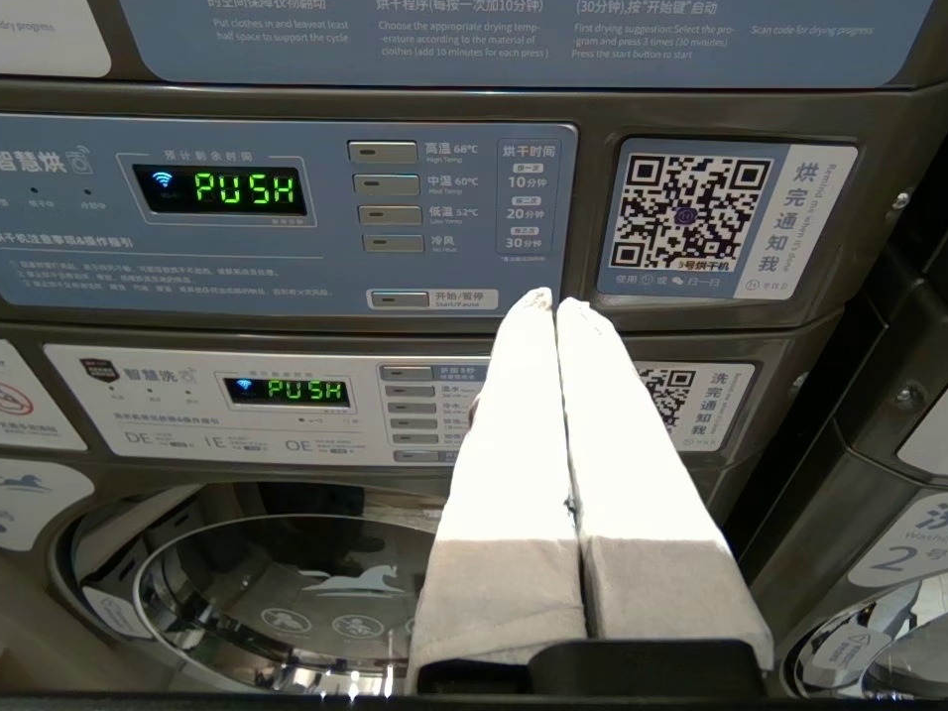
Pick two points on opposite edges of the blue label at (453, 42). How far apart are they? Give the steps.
Actual span ≈ 27.8 cm
Endpoints: (137, 42), (912, 42)
Apparent span = 912 - 137 = 775 px
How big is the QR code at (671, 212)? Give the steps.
Actual span ≈ 6.1 cm
Endpoints: (619, 210), (754, 216)
Apparent span = √((754 - 619)² + (216 - 210)²) = 135 px
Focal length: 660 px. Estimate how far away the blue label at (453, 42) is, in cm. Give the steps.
Depth = focal length · actual span / apparent span = 660 · 27.8 / 775 = 23.7 cm
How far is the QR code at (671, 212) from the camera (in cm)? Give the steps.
Depth = focal length · actual span / apparent span = 660 · 6.1 / 135 = 29.8 cm
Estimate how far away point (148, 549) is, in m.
0.564
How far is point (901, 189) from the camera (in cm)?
30.2
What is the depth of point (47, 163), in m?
0.267
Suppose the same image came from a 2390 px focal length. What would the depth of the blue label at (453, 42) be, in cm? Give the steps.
Depth = focal length · actual span / apparent span = 2390 · 27.8 / 775 = 85.7 cm
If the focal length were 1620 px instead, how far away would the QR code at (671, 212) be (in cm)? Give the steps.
Depth = focal length · actual span / apparent span = 1620 · 6.1 / 135 = 73.2 cm
